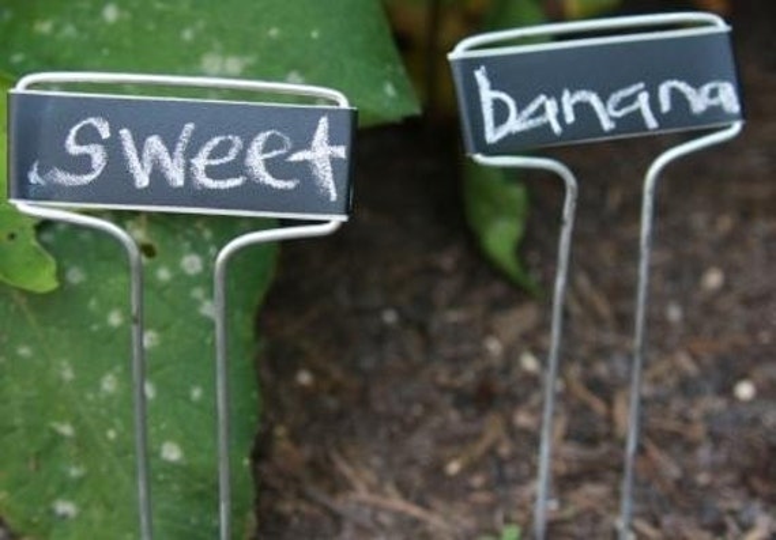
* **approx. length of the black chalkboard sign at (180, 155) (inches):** 3
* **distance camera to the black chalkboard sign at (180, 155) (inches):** 25
